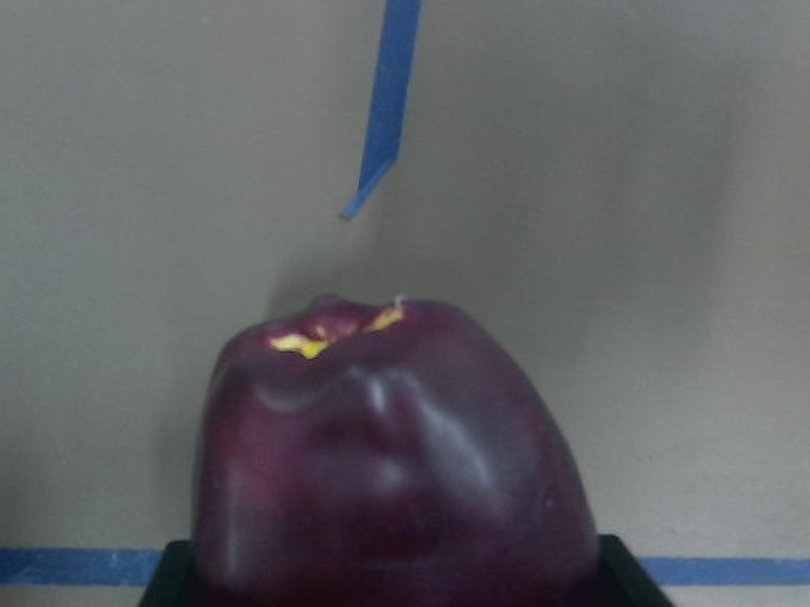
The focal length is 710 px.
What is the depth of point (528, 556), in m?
0.143
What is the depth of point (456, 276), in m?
0.204
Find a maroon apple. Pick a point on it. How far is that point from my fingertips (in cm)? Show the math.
Where the fingertips would meet: pixel (389, 562), depth ≈ 16.0 cm
Maroon apple: pixel (393, 523), depth ≈ 14.4 cm
Forward = object depth - fingertip depth = 14.4 - 16.0 = -1.6 cm
Right of the fingertips ≈ 0.0 cm
Down from the fingertips ≈ -1.4 cm
Total distance = √(forward² + right² + down²) = √((-1.6)² + 0.0² + (-1.4)²) = 2.1 cm
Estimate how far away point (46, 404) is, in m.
0.179
